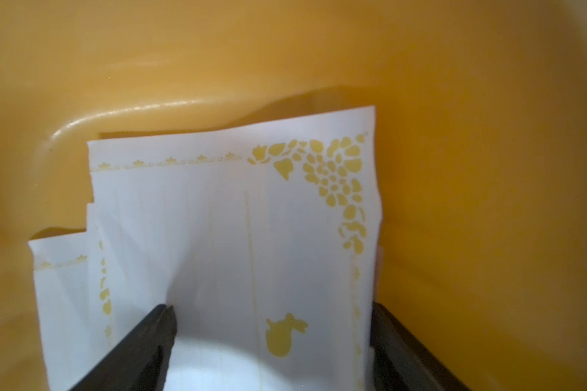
(1) how much to nudge the hand left or right for the paper @ (236, 218)
Solution: left by 1.4 cm
(2) Forward distance along the gripper's axis, fingertips to the paper @ (236, 218)?
Solution: approx. 1.5 cm
(3) Determine the vertical component, in the gripper camera image, of the paper @ (236, 218)'s offset from the gripper's pointing line.
Solution: up by 3.3 cm
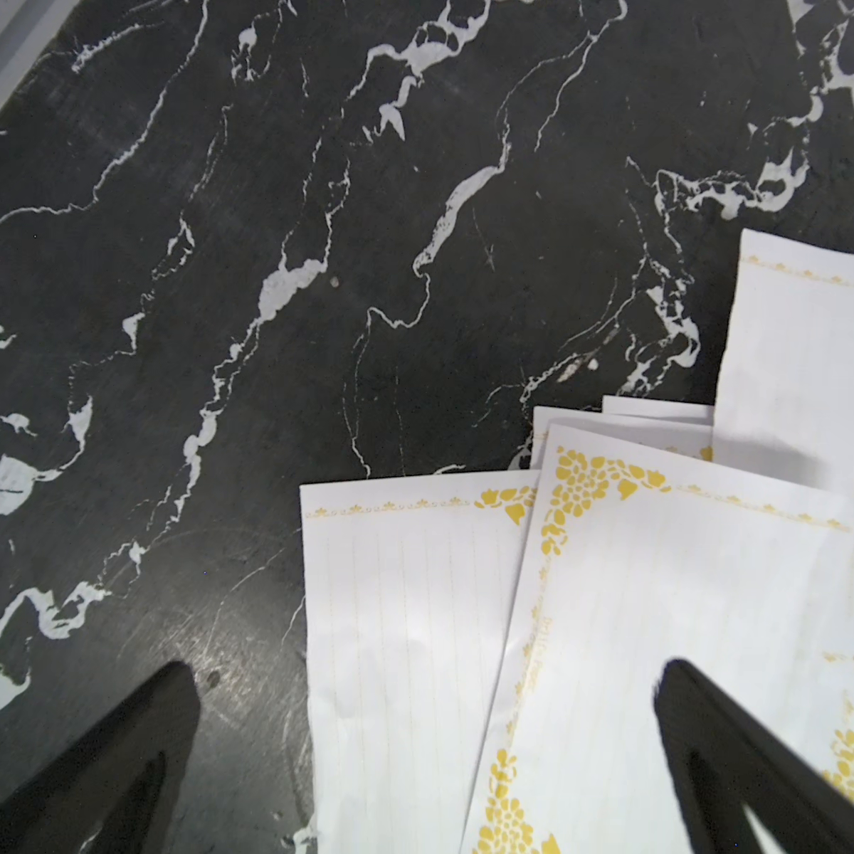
(4) how much to nudge the hand left or right for the stationery paper @ (412, 544)
Solution: left by 0.6 cm
(5) Forward distance along the gripper's axis, fingertips to the stationery paper @ (412, 544)?
Solution: approx. 6.7 cm
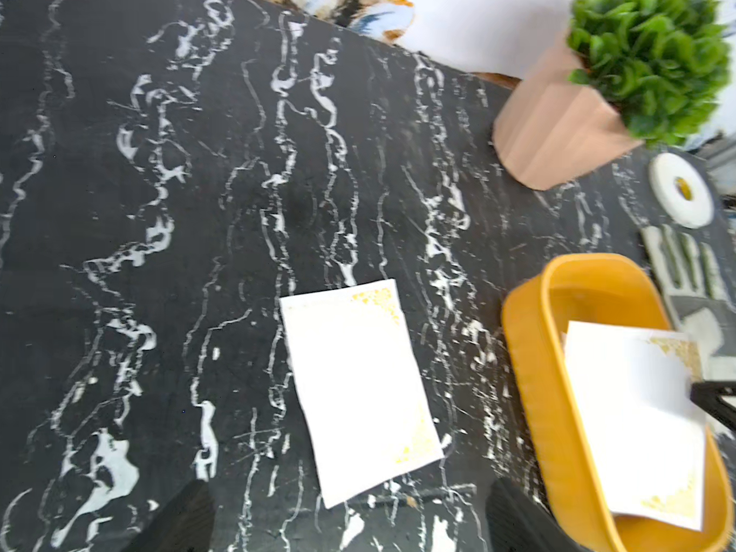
(6) Forward distance along the gripper's axis, fingertips to the stationery paper @ (351, 358)?
Solution: approx. 17.1 cm
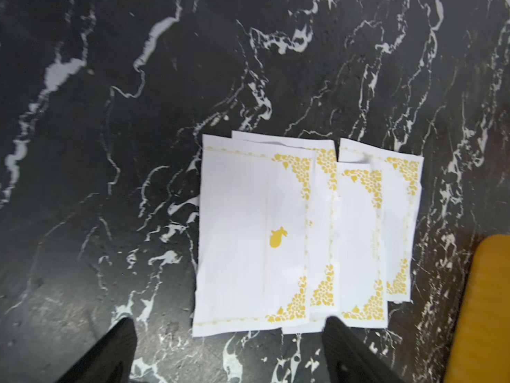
(7) Forward distance along the gripper's axis, fingertips to the stationery paper @ (257, 192)?
Solution: approx. 10.8 cm
